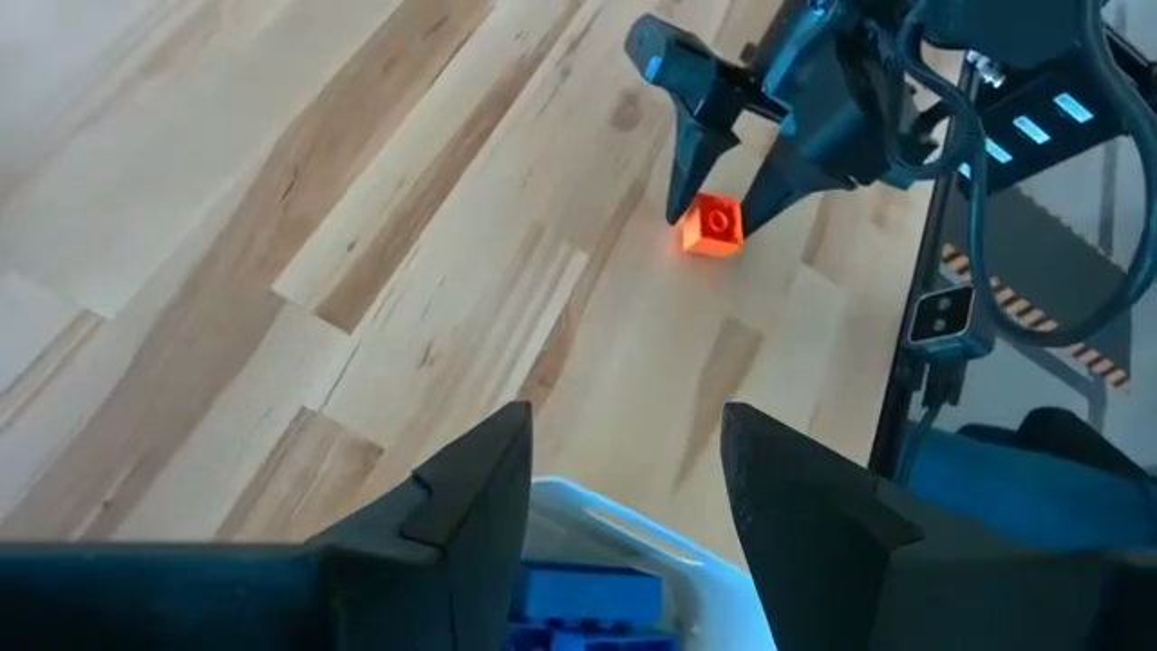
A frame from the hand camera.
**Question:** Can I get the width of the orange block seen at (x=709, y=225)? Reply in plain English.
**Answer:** roughly 0.041 m

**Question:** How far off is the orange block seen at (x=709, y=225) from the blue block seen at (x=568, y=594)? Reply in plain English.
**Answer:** My estimate is 0.226 m.

